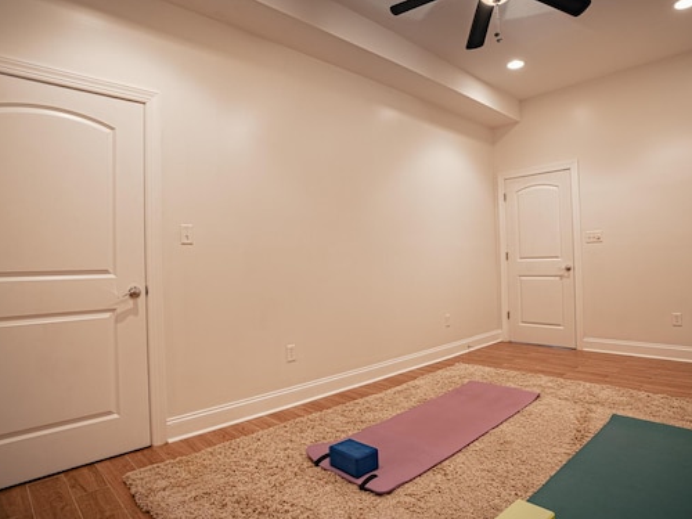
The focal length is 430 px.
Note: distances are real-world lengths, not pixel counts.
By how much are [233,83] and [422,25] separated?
165 cm

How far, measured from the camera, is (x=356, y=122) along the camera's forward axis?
3773 mm

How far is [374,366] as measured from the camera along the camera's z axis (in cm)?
383

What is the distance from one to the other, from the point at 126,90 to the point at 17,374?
5.35 ft

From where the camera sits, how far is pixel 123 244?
8.40 feet

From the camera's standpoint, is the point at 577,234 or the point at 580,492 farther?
the point at 577,234

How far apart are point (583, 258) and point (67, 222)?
474cm

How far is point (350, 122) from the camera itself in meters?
3.73

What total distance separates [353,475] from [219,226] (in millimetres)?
1756

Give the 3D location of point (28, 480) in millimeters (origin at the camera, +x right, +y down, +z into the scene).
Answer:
(-1572, 1100, 2256)

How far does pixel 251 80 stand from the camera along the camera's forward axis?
309cm

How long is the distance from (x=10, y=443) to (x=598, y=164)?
5.36 m

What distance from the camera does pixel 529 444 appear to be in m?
2.32

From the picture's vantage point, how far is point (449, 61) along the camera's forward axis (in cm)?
409

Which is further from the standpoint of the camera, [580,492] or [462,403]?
[462,403]

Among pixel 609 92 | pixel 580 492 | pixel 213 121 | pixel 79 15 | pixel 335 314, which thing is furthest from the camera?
pixel 609 92

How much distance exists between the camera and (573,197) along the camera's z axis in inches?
185

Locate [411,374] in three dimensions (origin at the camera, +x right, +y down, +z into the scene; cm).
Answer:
(62, 106, 395)

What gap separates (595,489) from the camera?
1.85 m

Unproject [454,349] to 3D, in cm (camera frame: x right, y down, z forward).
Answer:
(120, 99, 466)

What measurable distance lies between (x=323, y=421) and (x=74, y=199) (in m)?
1.96

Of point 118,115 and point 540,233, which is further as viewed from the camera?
point 540,233

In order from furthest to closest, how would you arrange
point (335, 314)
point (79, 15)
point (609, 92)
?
point (609, 92) → point (335, 314) → point (79, 15)
